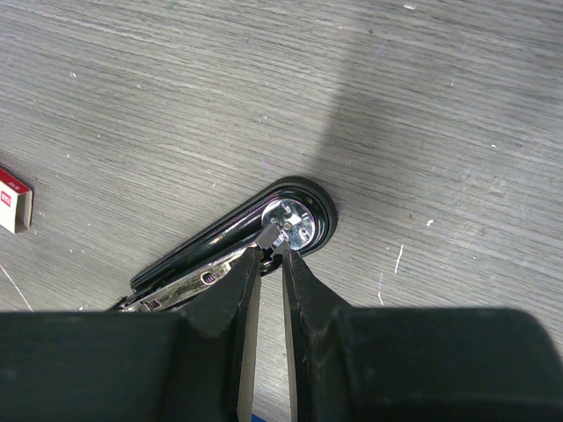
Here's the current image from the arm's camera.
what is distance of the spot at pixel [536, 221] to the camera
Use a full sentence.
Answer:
In camera coordinates, the spot at pixel [536, 221] has a depth of 14.6 cm.
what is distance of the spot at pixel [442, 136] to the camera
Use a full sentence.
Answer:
In camera coordinates, the spot at pixel [442, 136] has a depth of 14.5 cm.
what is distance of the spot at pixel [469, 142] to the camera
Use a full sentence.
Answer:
In camera coordinates, the spot at pixel [469, 142] has a depth of 14.3 cm.
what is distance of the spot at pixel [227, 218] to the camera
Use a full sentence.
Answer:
In camera coordinates, the spot at pixel [227, 218] has a depth of 19.4 cm.
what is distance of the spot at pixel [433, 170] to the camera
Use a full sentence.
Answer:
In camera coordinates, the spot at pixel [433, 170] has a depth of 15.2 cm.
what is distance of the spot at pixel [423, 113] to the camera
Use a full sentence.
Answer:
In camera coordinates, the spot at pixel [423, 113] has a depth of 14.4 cm.
